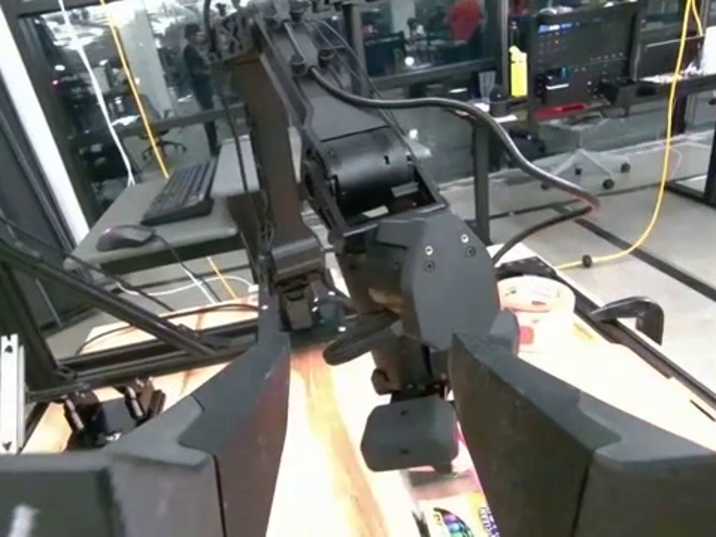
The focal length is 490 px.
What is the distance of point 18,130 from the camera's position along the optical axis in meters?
2.854

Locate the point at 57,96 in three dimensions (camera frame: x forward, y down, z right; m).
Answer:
(3.169, -1.184, -2.066)

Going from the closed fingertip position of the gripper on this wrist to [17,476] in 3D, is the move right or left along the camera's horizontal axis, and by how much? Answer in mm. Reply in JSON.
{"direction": "left", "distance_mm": 28}

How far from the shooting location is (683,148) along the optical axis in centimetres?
375.4

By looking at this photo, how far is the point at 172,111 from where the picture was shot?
3397 millimetres

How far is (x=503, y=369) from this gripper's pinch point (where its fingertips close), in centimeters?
3.2

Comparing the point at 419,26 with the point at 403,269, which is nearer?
the point at 403,269

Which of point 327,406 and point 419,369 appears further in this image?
point 327,406

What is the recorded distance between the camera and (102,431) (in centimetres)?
54.1

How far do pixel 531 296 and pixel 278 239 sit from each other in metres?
0.326

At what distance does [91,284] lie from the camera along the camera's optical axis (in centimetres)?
59.7

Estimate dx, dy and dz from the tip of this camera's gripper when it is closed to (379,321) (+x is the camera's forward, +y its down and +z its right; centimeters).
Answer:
(20.7, 1.6, 1.0)

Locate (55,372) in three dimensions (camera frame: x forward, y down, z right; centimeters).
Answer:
(62.4, 14.0, -40.8)

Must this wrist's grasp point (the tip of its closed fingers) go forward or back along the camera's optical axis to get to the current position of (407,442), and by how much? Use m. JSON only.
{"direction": "forward", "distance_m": 0.212}

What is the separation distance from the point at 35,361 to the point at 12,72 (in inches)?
122.99

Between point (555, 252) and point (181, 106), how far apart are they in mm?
2675

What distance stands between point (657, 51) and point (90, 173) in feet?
11.590

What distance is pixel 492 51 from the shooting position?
352.6 centimetres

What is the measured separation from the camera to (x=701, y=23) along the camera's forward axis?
8.100 feet

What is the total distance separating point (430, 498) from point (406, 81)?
133.69 inches

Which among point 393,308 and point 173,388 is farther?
point 173,388

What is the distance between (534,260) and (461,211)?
257.9cm

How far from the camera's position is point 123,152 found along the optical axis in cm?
335.8

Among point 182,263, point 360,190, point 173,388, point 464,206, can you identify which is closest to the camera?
point 360,190

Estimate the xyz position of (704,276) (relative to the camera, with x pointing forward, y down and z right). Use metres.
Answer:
(2.267, 0.037, 1.568)

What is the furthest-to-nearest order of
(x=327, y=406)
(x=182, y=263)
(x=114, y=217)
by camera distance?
(x=114, y=217)
(x=182, y=263)
(x=327, y=406)

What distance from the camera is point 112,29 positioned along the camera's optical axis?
3107mm
